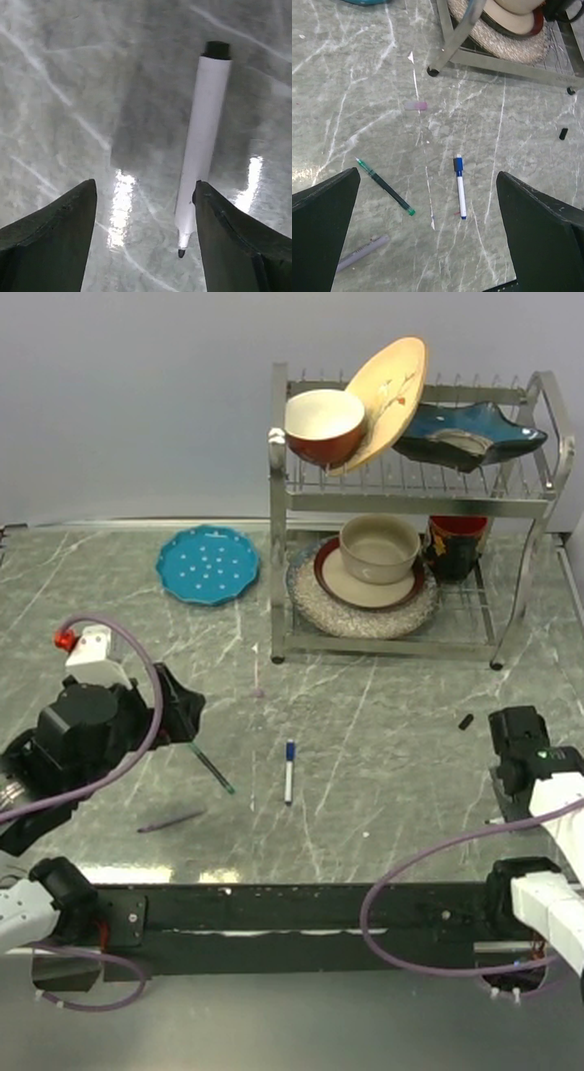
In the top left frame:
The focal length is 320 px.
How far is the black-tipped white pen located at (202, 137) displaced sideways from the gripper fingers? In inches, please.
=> 1.0 in right
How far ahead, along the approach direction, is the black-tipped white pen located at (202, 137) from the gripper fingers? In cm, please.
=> about 1.6 cm
